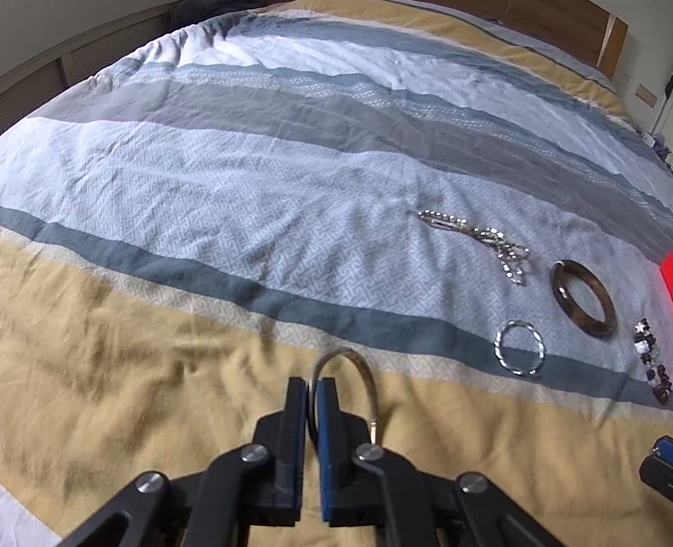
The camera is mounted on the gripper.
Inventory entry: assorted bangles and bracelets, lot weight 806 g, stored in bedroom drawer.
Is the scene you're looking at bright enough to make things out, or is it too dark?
Bright enough, evenly lit
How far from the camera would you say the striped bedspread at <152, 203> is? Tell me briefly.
The camera is 24.5 centimeters from the striped bedspread at <152, 203>.
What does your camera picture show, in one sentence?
It shows a robot gripper over a striped bed cover with several bracelets and other pieces of jewellery laid out on it.
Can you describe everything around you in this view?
My dark gripper is at the bottom of the view, with a thin curved band at its fingertips, above a bed covered in yellow, grey, white and blue-grey stripes. To the right lie a silvery beaded piece, a brown ring-shaped bangle, a silvery twisted ring and a string of dark and light beads. A wooden headboard is at the far end, and part of a red object shows at the right edge.
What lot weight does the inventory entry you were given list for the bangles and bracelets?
The entry lists a lot weight of 806 g.
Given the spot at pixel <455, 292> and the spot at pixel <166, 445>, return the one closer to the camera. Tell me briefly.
I'd say the spot at pixel <166, 445>.
